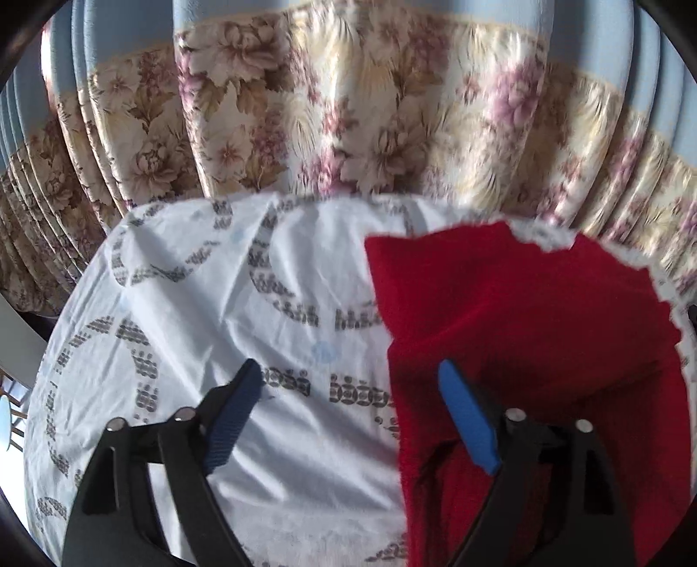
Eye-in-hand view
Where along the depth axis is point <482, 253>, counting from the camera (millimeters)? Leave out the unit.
210
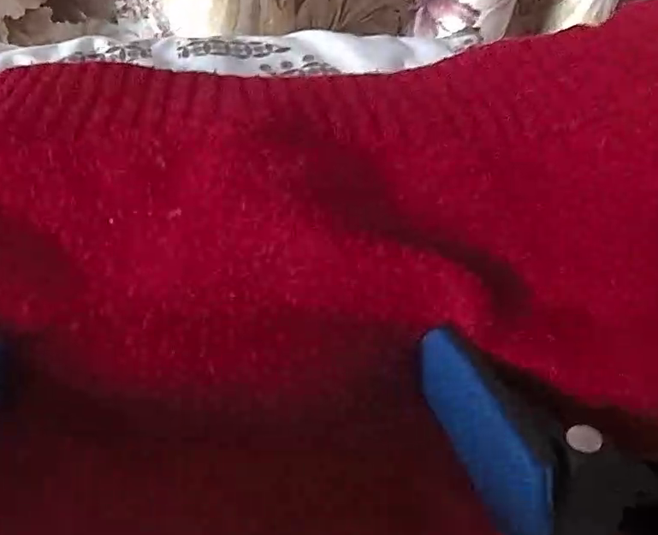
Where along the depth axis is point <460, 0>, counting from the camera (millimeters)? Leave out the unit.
341
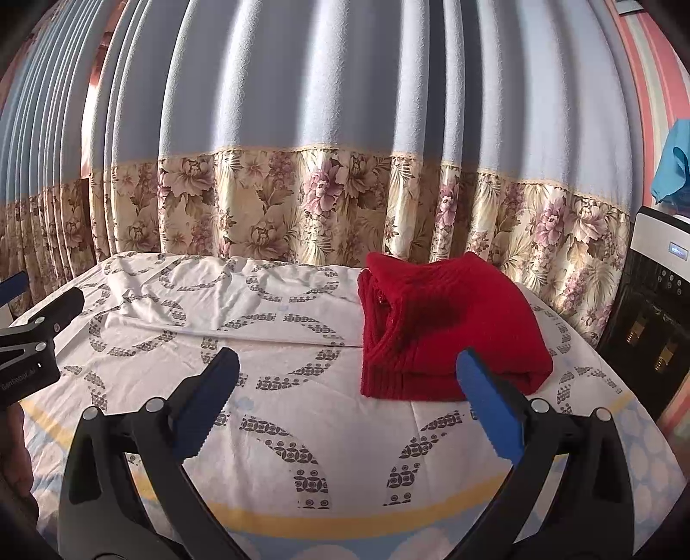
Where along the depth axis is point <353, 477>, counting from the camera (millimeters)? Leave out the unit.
152
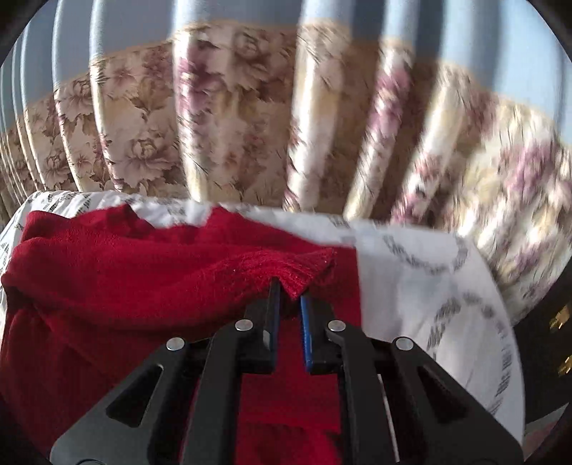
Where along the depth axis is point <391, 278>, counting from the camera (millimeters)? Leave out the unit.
212
